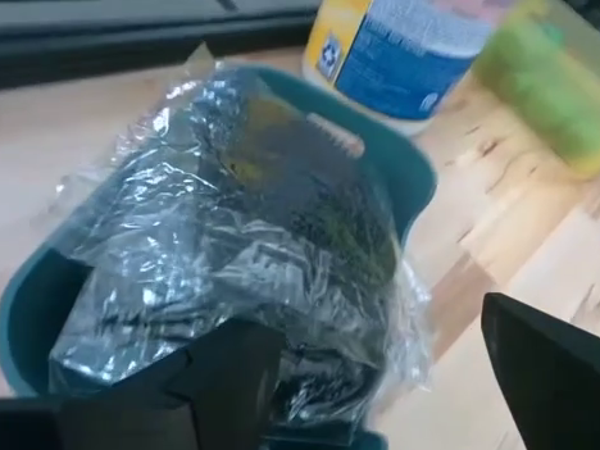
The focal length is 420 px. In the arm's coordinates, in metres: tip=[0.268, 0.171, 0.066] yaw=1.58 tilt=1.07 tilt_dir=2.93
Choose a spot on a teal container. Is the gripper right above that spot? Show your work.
Teal container: pixel (46, 281)
Going straight down, the gripper lands at: (363, 333)
Offset right in the image: about -0.083 m
Offset up in the image: about 0.002 m
Image right, in the arm's axes = (cos(yaw), sin(yaw)) = (cos(1.58), sin(1.58)) = (-0.009, 1.000)
Image up, in the arm's axes = (-sin(yaw), cos(yaw)) = (-1.000, -0.009)
Move = offset right * image right + offset up * image up = -0.083 * (-0.009, 1.000) + 0.002 * (-1.000, -0.009) = (-0.001, -0.083) m
New position = tip + move = (0.268, 0.171) + (-0.001, -0.083) = (0.267, 0.088) m
Distance to move = sqrt((-0.001)^2 + (-0.083)^2) = 0.083 m
Lined up (within 0.02 m)? 0.083 >= 0.02, so no
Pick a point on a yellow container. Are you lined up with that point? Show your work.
Yellow container: pixel (585, 96)
Going straight down, the gripper lands at: (363, 333)
Offset right in the image: about 0.213 m
Offset up in the image: about 0.257 m
Image right, in the arm's axes = (cos(yaw), sin(yaw)) = (cos(1.58), sin(1.58)) = (-0.009, 1.000)
Image up, in the arm's axes = (-sin(yaw), cos(yaw)) = (-1.000, -0.009)
Move = offset right * image right + offset up * image up = 0.213 * (-0.009, 1.000) + 0.257 * (-1.000, -0.009) = (-0.259, 0.211) m
New position = tip + move = (0.268, 0.171) + (-0.259, 0.211) = (0.009, 0.382) m
Distance to move = sqrt((-0.259)^2 + 0.211^2) = 0.334 m
Lined up (within 0.02 m)? 0.334 >= 0.02, so no
